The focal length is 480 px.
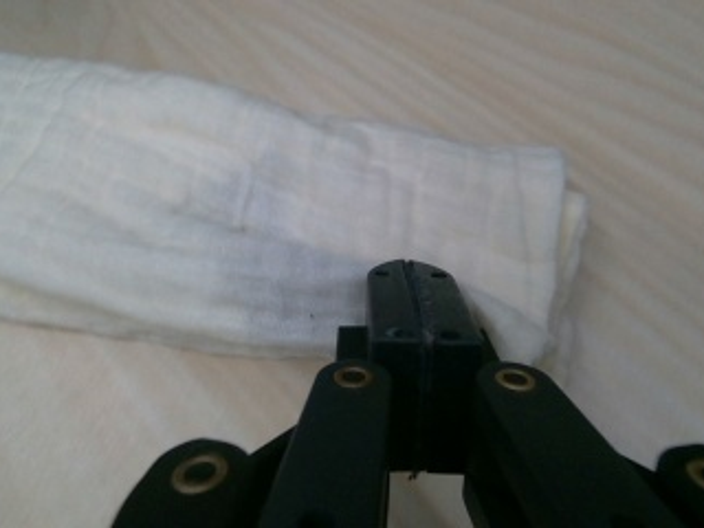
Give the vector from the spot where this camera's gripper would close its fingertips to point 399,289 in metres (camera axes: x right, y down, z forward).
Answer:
(-0.002, -0.002, -0.025)

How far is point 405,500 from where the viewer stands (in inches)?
3.84

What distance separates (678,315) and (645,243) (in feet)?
0.067

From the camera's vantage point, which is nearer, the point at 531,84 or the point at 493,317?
the point at 493,317

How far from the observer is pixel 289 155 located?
4.74 inches

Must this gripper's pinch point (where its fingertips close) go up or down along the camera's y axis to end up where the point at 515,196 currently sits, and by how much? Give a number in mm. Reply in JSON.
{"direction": "up", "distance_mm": 22}

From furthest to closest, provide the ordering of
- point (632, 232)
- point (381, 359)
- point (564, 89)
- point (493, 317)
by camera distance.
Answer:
point (564, 89) > point (632, 232) > point (493, 317) > point (381, 359)

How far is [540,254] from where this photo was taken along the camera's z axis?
0.098 m

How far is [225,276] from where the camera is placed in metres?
0.099

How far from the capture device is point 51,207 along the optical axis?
11.1 centimetres

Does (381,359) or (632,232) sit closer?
(381,359)

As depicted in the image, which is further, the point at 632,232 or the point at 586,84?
the point at 586,84

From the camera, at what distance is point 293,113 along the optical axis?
0.427ft

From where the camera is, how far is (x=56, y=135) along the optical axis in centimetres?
12.6

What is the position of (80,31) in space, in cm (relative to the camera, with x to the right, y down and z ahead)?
(-10.0, -8.6, 17.6)

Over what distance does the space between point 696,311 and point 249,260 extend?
0.354 feet

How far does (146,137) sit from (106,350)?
55 millimetres

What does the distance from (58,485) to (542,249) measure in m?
0.120

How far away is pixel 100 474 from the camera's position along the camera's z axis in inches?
4.35

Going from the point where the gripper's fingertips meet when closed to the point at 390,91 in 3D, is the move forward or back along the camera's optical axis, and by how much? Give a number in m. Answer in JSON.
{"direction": "forward", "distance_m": 0.041}

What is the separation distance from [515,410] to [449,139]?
8.5cm

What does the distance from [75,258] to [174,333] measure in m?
0.027

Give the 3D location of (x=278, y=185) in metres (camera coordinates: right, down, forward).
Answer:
(-0.018, -0.019, 0.115)

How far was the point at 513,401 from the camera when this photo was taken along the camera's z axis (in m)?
0.064

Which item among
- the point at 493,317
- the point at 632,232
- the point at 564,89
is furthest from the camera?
the point at 564,89

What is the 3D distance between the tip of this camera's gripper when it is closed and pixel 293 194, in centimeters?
3.3

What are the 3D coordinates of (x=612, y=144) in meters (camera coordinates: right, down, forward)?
(0.076, -0.035, 0.138)
